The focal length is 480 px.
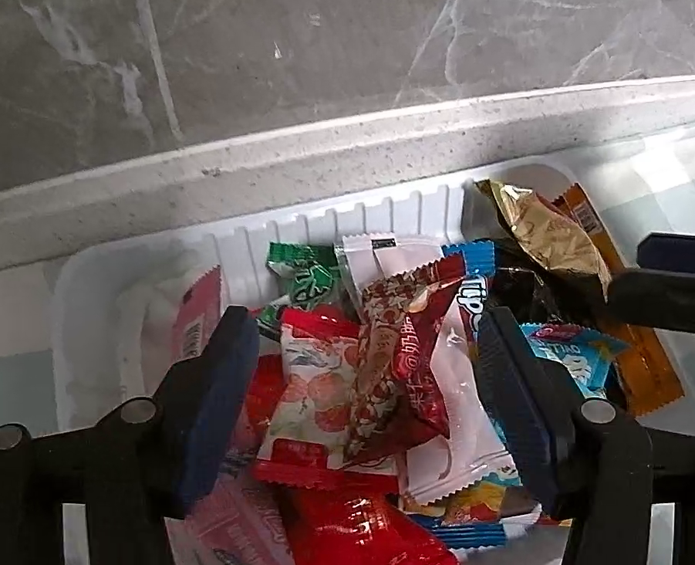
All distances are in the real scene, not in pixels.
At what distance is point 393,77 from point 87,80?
5.16 inches

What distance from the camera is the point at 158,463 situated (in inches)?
2.90

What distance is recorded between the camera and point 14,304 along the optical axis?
209mm

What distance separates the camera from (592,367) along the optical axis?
167 millimetres

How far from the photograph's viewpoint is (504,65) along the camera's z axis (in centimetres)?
20.7

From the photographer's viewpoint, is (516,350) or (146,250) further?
(146,250)

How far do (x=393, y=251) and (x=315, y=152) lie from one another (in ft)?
0.188

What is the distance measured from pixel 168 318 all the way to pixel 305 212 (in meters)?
0.081

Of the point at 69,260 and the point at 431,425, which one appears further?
the point at 69,260

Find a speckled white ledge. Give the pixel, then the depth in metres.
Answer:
[305,157], 0.207 metres

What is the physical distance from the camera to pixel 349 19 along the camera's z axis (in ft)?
0.533

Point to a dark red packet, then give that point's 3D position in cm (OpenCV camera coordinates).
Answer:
[405,367], at (1.6, 2.4, 13.1)

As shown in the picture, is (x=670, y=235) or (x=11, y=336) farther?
(x=11, y=336)

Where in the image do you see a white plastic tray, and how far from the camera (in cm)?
(96,320), 20.4 cm

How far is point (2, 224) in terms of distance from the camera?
0.593 ft

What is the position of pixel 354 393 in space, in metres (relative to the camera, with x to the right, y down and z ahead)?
(0.002, 0.036, 0.150)

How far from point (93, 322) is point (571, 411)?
20.1cm

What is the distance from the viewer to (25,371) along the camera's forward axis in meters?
0.202

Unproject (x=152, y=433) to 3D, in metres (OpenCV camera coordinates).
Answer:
(-0.034, 0.028, 0.077)

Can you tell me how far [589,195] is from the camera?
272mm
